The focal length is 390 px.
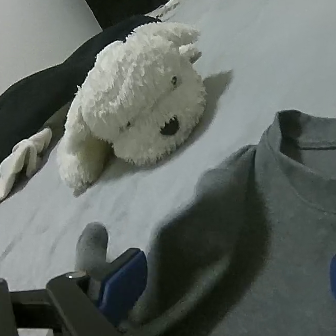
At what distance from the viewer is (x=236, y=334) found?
0.500ft

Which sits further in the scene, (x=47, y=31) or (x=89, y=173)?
(x=47, y=31)

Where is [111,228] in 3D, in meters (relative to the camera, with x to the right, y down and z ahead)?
(-0.052, 0.055, 0.342)

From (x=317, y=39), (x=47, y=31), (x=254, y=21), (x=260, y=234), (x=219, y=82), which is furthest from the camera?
(x=47, y=31)

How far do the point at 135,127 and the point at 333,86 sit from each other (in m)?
0.20

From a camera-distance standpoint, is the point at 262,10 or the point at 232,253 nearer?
the point at 232,253

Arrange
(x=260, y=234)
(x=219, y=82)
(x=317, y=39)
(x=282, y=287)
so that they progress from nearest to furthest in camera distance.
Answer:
(x=282, y=287) < (x=260, y=234) < (x=317, y=39) < (x=219, y=82)

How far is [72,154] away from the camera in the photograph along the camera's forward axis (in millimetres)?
439

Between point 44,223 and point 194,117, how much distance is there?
23.8cm

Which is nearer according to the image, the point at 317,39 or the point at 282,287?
the point at 282,287

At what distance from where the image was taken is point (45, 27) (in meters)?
1.92

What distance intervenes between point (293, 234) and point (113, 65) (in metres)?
0.25

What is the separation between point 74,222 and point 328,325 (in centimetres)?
32.6

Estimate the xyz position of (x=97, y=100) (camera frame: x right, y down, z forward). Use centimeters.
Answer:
(-7.1, -6.6, 37.0)

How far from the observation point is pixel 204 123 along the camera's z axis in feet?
1.24

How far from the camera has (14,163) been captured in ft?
2.30

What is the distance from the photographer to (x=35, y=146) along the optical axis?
2.349 ft

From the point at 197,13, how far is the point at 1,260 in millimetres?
685

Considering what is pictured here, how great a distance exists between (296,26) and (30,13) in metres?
1.84

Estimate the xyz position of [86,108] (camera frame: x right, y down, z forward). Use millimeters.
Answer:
(-85, -59, 382)

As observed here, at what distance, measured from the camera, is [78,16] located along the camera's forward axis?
2076 millimetres

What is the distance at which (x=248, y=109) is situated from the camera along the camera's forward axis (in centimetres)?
33.5

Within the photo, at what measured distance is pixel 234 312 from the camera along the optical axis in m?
0.17
